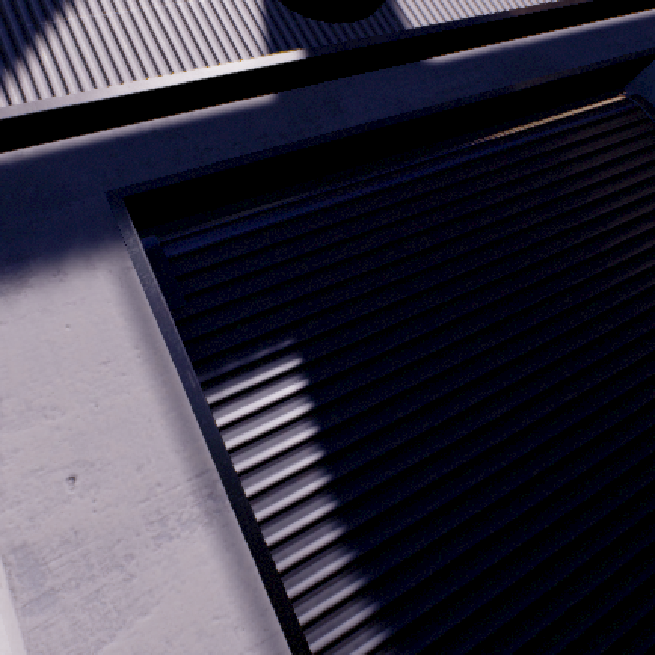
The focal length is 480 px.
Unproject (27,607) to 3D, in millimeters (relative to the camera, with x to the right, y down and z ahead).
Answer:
(-1277, 1183, 2036)

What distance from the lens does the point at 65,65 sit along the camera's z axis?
9.35ft

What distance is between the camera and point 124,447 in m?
2.32

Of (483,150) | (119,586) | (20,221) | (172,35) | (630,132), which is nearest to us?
(119,586)

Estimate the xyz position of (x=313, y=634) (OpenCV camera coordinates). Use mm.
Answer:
(-86, 1569, 2582)

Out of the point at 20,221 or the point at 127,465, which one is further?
the point at 20,221

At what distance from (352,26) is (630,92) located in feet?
9.82

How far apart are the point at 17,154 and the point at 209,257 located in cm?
123

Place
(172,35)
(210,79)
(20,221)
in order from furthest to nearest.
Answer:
1. (172,35)
2. (210,79)
3. (20,221)

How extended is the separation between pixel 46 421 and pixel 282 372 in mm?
1292

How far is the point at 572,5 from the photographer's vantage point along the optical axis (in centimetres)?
400

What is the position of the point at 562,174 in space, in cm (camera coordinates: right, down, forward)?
(195, -129, 412)

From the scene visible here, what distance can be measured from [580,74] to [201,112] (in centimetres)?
320

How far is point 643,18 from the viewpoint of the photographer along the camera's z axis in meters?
4.67

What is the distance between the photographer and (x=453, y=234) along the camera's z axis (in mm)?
3624

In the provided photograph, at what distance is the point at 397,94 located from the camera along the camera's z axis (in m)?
3.52

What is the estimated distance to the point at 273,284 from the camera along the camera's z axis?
3.11 metres

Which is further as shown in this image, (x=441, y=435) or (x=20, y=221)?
(x=441, y=435)

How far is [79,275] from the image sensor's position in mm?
2495

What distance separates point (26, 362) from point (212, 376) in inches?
38.0

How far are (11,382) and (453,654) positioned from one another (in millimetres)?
2691

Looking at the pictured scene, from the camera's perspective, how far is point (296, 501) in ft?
9.02

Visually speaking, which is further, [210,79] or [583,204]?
[583,204]
